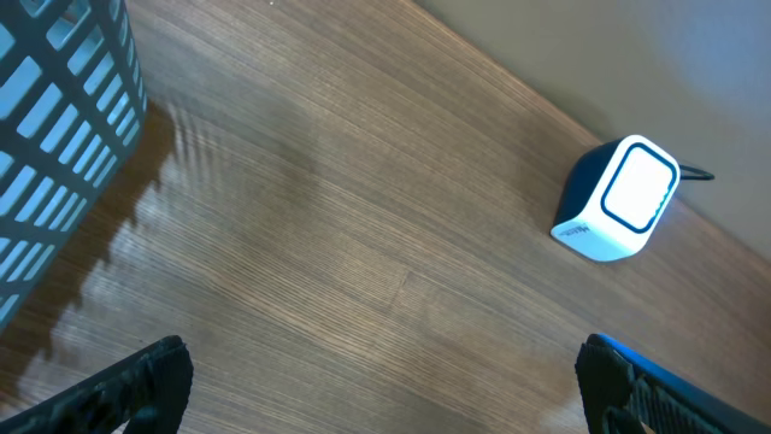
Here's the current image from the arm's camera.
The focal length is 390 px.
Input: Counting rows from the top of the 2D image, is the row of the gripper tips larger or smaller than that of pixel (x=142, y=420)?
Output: Smaller
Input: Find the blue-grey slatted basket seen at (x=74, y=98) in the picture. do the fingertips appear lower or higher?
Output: Lower
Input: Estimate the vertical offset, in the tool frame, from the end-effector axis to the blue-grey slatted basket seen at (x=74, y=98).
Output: 4.0 cm up
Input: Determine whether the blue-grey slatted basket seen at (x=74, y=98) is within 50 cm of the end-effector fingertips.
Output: Yep
